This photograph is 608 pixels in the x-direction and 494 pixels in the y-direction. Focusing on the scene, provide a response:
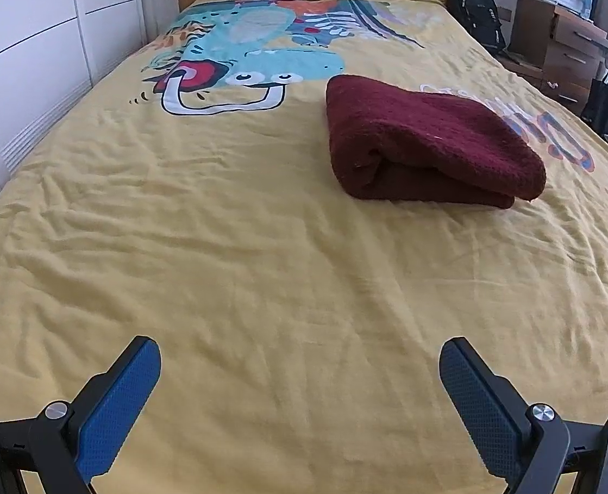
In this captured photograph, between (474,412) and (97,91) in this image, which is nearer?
(474,412)

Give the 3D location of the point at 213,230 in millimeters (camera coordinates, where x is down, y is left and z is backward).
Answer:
(-17, 92, -332)

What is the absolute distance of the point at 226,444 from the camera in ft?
0.660

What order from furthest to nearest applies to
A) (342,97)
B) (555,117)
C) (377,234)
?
(555,117) > (342,97) > (377,234)

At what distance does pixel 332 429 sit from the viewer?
0.687 feet

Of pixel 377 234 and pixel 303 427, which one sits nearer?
pixel 303 427

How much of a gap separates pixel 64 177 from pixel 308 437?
495 mm

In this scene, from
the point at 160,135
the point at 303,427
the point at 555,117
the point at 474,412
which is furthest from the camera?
the point at 555,117

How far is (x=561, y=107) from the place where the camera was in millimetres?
686

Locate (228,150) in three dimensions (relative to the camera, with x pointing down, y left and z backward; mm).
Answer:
(-131, 102, -430)

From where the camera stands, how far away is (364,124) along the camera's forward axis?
31.3cm

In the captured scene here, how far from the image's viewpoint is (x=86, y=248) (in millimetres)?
315

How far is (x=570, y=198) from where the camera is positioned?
1.196 ft

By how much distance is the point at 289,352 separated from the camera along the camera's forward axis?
0.248 metres

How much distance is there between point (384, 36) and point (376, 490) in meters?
1.260

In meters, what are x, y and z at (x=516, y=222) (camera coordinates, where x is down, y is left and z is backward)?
(-0.028, -0.253, -0.337)

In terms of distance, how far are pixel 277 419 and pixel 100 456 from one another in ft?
0.564

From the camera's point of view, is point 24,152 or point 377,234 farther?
point 24,152

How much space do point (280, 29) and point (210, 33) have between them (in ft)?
0.833

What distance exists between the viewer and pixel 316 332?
0.850 ft

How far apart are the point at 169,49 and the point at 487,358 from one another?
118.7 centimetres

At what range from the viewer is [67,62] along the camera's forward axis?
940 millimetres

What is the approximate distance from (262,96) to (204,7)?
47.03 inches
